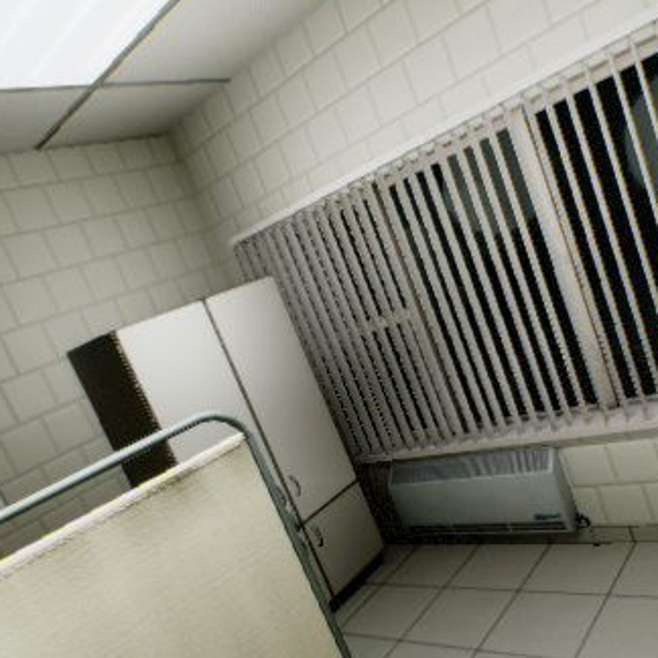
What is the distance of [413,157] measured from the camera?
11.8ft

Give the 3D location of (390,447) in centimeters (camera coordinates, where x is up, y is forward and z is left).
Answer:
(-82, 429, -42)

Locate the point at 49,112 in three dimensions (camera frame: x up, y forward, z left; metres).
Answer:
(1.10, 3.61, 1.46)

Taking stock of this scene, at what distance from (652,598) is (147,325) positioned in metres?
2.88

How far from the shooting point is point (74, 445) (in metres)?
3.75

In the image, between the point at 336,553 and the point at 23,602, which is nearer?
the point at 23,602

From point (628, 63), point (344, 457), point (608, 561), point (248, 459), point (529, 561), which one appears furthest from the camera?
point (344, 457)

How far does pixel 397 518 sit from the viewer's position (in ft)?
14.9

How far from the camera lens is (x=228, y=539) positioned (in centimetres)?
151

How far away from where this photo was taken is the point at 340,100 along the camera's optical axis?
12.5 feet

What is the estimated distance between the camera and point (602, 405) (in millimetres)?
3265

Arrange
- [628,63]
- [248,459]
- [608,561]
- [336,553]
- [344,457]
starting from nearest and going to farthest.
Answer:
[248,459]
[628,63]
[608,561]
[336,553]
[344,457]

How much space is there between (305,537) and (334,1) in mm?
3017

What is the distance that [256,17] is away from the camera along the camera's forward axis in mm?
3495

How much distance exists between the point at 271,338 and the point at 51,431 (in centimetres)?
138

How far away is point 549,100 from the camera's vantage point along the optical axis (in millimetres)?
3057

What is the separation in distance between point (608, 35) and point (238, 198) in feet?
8.22

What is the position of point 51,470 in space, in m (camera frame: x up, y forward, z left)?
(-0.81, 3.63, 1.55)

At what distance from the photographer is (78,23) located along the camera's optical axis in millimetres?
2860

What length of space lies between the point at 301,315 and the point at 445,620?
84.1 inches

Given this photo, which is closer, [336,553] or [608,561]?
[608,561]

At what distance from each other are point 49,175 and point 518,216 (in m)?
2.76

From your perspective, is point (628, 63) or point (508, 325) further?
point (508, 325)
